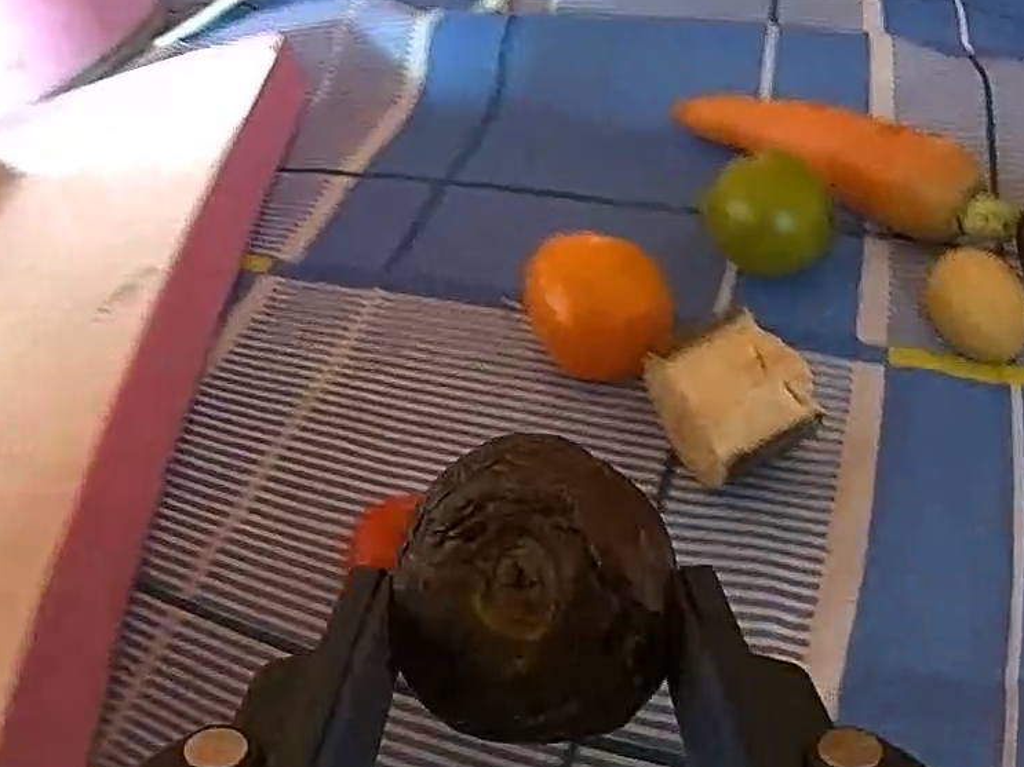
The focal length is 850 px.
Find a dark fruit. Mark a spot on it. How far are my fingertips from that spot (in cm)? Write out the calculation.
Where the fingertips would meet: at (535, 594), depth ≈ 12.9 cm
Dark fruit: at (535, 570), depth ≈ 10.7 cm
Forward = object depth - fingertip depth = 10.7 - 12.9 = -2.2 cm
Right of the fingertips ≈ 0.0 cm
Down from the fingertips ≈ -0.9 cm
Straight-line distance = √(forward² + right² + down²) = √((-2.2)² + 0.0² + (-0.9)²) = 2.4 cm
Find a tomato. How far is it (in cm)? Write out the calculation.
Pixel: (765, 211)
Opposite edges: (741, 159), (797, 270)
Size in pixels = √((797 - 741)² + (270 - 159)²) = 124 px
Physical size ≈ 3.3 cm
Distance from the camera = focal length · physical size / size in pixels = 850 · 3.3 / 124 = 22.6 cm
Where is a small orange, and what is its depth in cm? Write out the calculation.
Pixel: (597, 298)
Opposite edges: (524, 307), (673, 307)
Size in pixels = 673 - 524 = 149 px
Physical size ≈ 3.5 cm
Distance from the camera = focal length · physical size / size in pixels = 850 · 3.5 / 149 = 20.0 cm
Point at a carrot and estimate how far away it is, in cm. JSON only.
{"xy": [903, 179], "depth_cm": 21.1}
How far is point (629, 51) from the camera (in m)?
0.297
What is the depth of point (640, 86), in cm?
28.6
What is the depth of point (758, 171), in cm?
21.3
